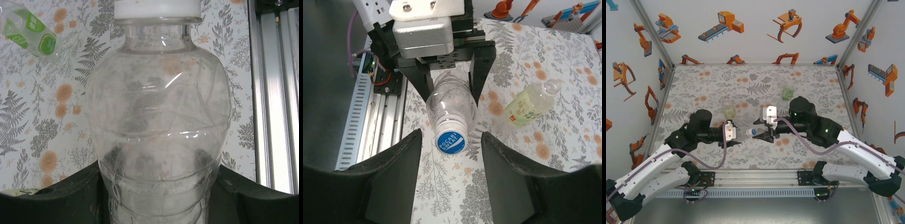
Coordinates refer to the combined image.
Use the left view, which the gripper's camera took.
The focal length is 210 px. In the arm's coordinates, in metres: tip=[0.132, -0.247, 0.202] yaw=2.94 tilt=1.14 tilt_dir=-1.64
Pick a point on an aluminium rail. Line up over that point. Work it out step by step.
Aluminium rail: pixel (285, 105)
Where the gripper would land: (194, 168)
Gap right in the picture ≈ 0.144 m
Gap up in the picture ≈ 0.094 m
Picture right, in the arm's axes = (cos(yaw), sin(yaw)) = (cos(2.94), sin(2.94)) = (-0.980, 0.200)
Picture up, in the arm's axes = (-sin(yaw), cos(yaw)) = (-0.200, -0.980)
Move = gap right × picture right + gap up × picture up = 0.144 × (-0.980, 0.200) + 0.094 × (-0.200, -0.980) = (-0.160, -0.063) m
Target = tip + move = (0.132, -0.247) + (-0.160, -0.063) = (-0.028, -0.310) m
Distance to move = √((-0.160)² + (-0.063)²) = 0.172 m
Lined up before the move (within 0.02 m)? 0.172 ≥ 0.02, so no
